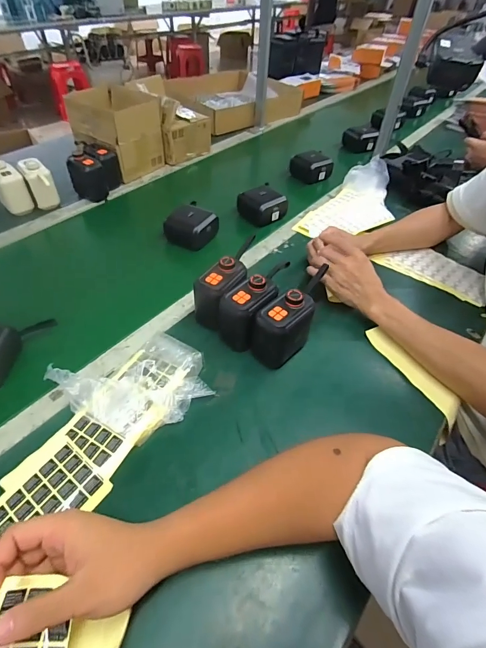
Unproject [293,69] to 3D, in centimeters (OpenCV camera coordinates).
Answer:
(21.7, -110.1, 145.2)

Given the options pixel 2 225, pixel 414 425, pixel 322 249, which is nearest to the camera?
pixel 414 425

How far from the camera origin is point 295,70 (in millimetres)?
1447

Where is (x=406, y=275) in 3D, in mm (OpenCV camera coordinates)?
(321, -97, 690)

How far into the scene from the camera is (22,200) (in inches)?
29.42

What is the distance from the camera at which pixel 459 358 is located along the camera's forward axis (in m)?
0.496

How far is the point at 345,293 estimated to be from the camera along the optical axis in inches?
21.72

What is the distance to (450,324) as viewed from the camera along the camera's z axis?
648 mm

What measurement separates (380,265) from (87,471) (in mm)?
635

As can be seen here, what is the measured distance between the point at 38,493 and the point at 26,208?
2.175ft

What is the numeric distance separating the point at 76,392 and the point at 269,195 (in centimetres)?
55.8

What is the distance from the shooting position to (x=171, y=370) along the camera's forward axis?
482 mm

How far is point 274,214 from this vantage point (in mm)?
763

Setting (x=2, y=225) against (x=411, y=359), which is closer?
(x=411, y=359)

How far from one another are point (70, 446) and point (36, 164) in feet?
2.182

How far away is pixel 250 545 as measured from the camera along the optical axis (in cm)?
33.3

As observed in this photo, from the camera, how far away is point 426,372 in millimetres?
512

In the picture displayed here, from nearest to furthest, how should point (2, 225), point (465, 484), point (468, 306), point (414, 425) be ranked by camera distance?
point (465, 484) < point (414, 425) < point (468, 306) < point (2, 225)

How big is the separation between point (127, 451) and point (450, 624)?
33.3 cm

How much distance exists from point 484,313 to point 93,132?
0.952m

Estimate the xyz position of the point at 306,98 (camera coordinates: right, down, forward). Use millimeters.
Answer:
(236, -844, 1263)

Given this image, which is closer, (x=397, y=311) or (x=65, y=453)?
(x=65, y=453)

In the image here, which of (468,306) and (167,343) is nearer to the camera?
(167,343)
